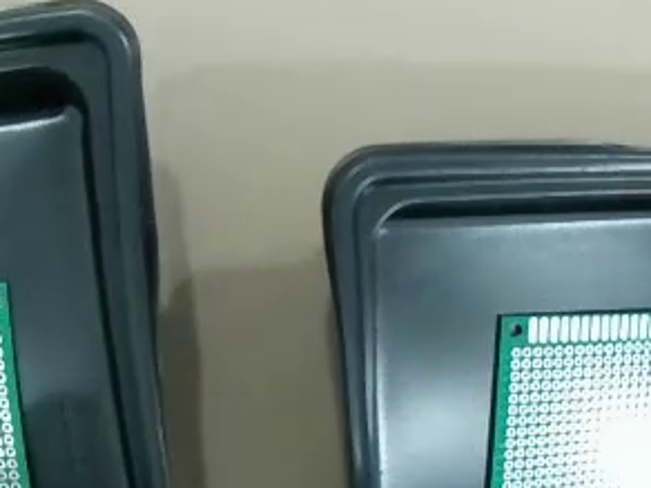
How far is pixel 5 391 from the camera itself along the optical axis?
5.76 inches

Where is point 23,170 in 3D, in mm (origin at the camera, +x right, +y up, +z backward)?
(-55, 14, -140)

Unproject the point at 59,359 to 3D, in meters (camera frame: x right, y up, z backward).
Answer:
(-0.051, -0.021, -0.147)

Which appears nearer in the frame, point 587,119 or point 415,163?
point 415,163

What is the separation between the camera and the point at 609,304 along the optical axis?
0.154 metres

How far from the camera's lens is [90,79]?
11.4 cm

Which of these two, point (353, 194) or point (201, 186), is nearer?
point (353, 194)

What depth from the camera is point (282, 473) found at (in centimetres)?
16.2

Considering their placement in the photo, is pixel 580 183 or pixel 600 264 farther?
pixel 600 264

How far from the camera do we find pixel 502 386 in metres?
0.151

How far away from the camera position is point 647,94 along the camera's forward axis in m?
0.168

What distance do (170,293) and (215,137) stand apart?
31 millimetres

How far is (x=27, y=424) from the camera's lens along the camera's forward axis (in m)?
0.148

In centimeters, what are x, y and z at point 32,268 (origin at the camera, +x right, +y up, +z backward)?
(-5.5, -0.4, -14.4)

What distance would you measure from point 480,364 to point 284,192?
5.0 centimetres

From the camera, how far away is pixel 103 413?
0.150m

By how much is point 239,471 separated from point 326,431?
0.065 feet

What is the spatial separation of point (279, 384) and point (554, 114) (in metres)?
0.080

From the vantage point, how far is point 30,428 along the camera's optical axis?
0.148 metres

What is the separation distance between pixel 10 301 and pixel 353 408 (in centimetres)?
7.0

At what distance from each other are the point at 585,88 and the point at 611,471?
0.271 feet
